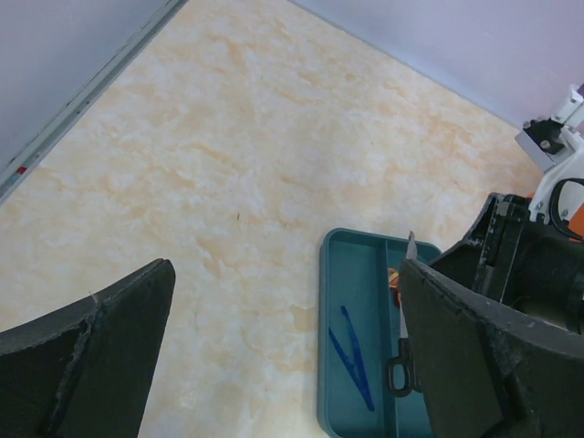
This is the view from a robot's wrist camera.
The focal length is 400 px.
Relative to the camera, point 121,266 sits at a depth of 38.6 cm.
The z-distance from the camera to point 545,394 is 6.6 cm.
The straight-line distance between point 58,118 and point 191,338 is 29.4 cm.
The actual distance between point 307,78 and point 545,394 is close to 55.4 cm.
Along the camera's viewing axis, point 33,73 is 39.6 cm out.
